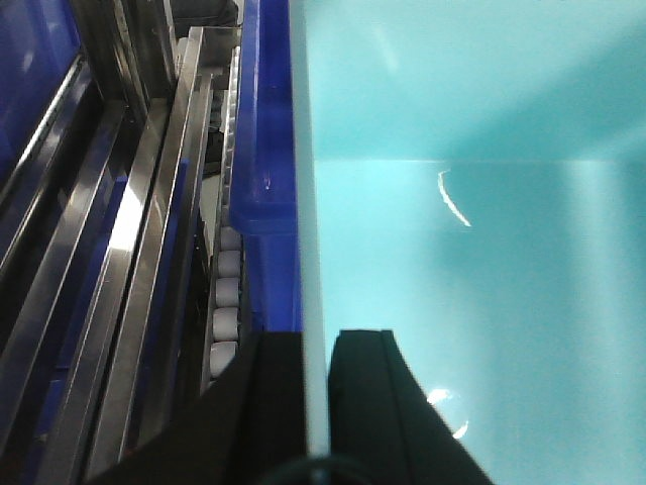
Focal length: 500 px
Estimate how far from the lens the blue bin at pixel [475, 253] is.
The blue bin at pixel [475, 253] sits about 22.0 centimeters away.

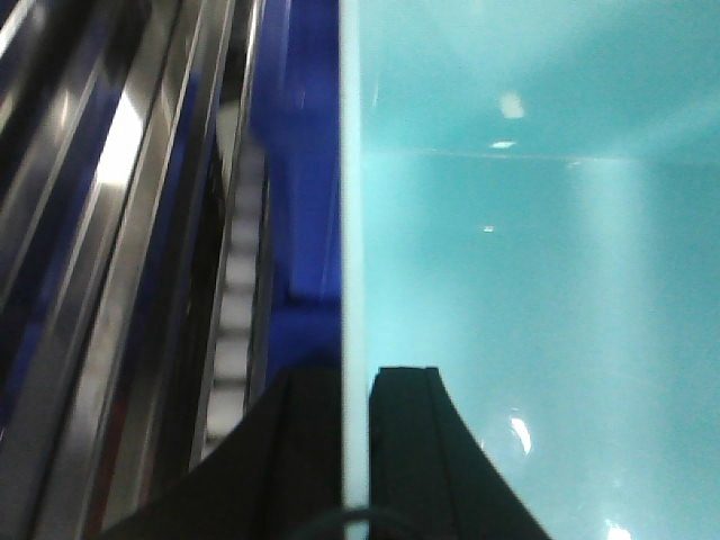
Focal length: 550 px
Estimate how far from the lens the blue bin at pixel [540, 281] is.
The blue bin at pixel [540, 281] sits about 21.5 centimeters away.

